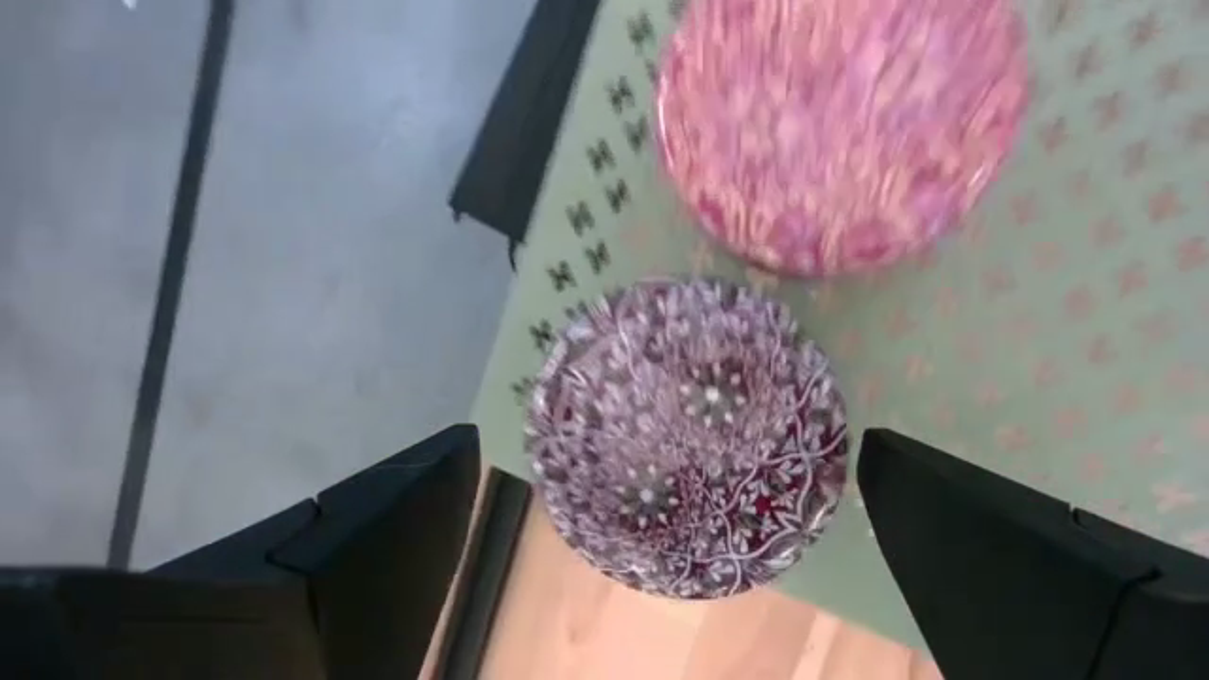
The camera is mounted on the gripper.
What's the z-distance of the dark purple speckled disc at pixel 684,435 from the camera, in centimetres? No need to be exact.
11 centimetres
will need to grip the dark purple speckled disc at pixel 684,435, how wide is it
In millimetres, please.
58 millimetres
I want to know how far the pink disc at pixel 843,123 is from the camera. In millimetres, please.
99 millimetres
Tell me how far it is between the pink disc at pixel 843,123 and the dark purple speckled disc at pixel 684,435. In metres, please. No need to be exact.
0.06 metres
